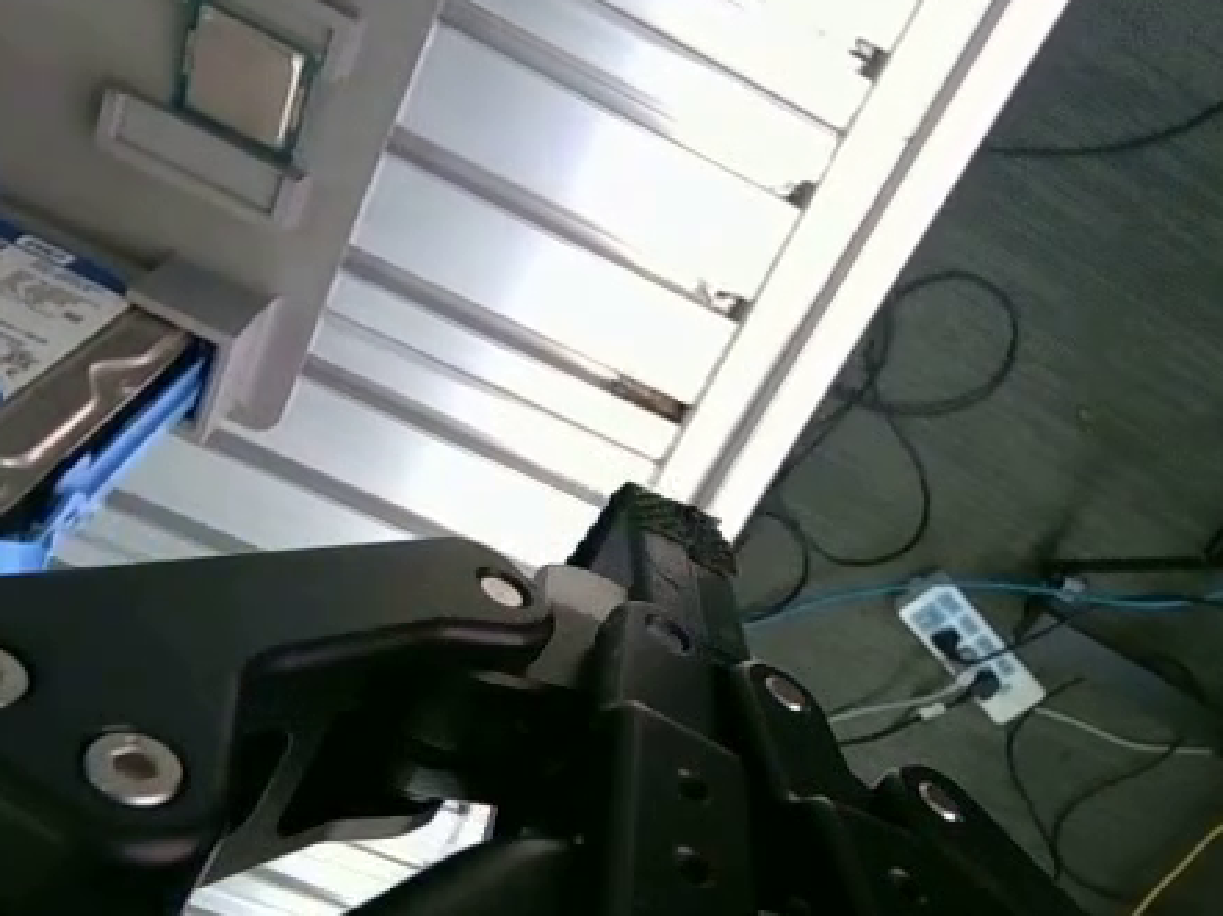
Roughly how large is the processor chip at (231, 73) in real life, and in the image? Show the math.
Real size: about 3.5 cm
Opposite edges: (185, 50), (302, 108)
Apparent size = sqrt((302 - 185)^2 + (108 - 50)^2) = 131 px
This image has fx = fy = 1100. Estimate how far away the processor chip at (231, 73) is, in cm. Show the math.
Distance from the camera = focal length * real size / apparent size = 1100 * 3.5 / 131 = 29.4 cm
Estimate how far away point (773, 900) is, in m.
0.105
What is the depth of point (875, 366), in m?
1.214
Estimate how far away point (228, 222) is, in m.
0.335
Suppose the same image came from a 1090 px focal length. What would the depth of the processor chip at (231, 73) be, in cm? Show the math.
Distance from the camera = focal length * real size / apparent size = 1090 * 3.5 / 131 = 29.1 cm
